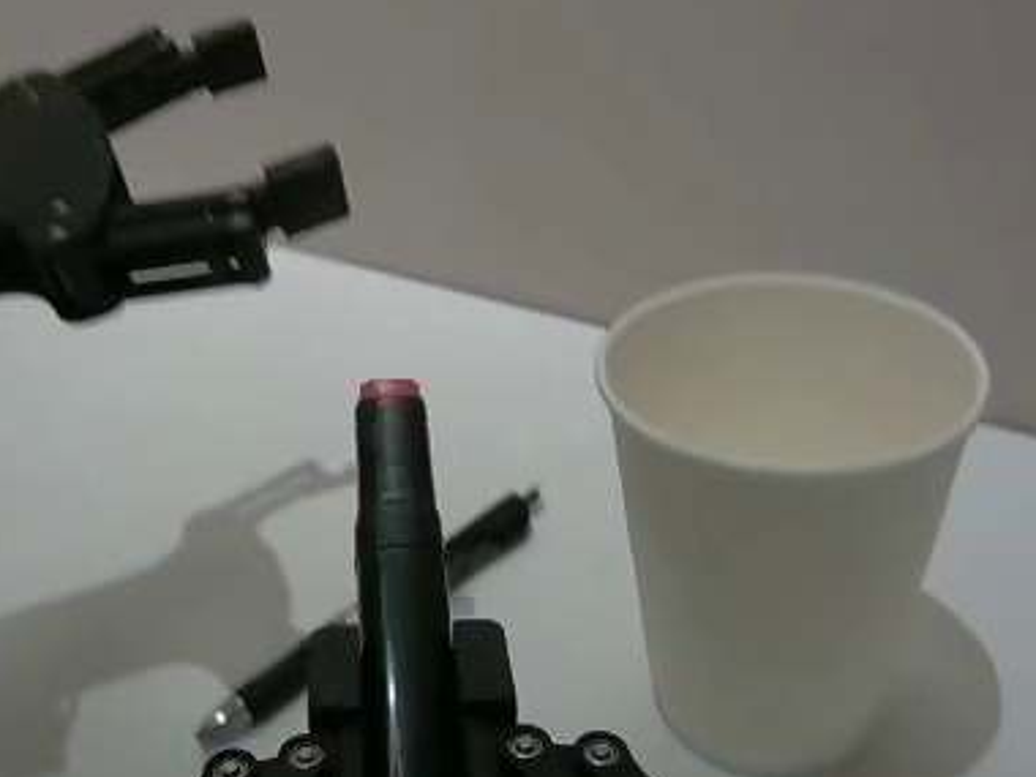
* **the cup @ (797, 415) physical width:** 7 cm
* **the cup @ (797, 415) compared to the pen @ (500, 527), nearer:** the cup
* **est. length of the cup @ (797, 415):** 13 cm
